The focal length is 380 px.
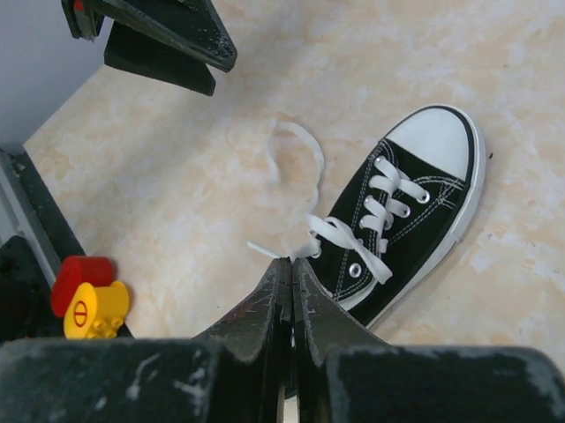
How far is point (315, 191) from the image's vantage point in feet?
1.110

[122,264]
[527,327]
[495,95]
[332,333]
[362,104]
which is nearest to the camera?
[332,333]

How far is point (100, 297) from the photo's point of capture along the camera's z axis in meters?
0.345

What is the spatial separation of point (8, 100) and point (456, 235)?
629 mm

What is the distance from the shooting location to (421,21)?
1.213ft

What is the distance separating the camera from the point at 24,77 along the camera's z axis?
565 mm

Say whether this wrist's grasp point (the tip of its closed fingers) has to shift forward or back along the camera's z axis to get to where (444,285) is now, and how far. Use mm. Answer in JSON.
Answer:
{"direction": "forward", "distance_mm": 119}

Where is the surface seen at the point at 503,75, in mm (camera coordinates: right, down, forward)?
(188, -116, 313)

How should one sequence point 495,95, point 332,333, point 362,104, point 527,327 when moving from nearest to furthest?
point 332,333, point 527,327, point 495,95, point 362,104

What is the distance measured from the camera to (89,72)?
615 mm

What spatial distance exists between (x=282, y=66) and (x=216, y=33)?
0.198 meters

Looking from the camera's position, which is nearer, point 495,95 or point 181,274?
point 495,95

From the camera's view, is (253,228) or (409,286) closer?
(409,286)

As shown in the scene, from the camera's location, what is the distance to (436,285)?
270mm

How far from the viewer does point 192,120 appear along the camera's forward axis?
17.22 inches

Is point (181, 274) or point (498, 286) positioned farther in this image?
point (181, 274)

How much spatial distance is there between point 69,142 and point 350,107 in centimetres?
37.5

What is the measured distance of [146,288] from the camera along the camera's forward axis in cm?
37.0

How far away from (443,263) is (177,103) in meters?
0.349

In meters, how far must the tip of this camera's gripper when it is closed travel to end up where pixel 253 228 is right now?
0.203

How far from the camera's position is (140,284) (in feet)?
1.228

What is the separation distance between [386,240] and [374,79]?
18.6 cm

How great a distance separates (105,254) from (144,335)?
108 mm

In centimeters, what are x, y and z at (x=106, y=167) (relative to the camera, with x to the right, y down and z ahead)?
(-20.8, -5.2, 46.3)

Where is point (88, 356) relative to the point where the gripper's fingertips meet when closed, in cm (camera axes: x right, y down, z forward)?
(-2.1, -0.9, -11.5)

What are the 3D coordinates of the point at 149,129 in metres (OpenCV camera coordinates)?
(-0.157, -0.097, 0.460)

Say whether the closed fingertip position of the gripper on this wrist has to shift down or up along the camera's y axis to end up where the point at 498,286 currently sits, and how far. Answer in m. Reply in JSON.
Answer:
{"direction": "down", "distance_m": 0.031}
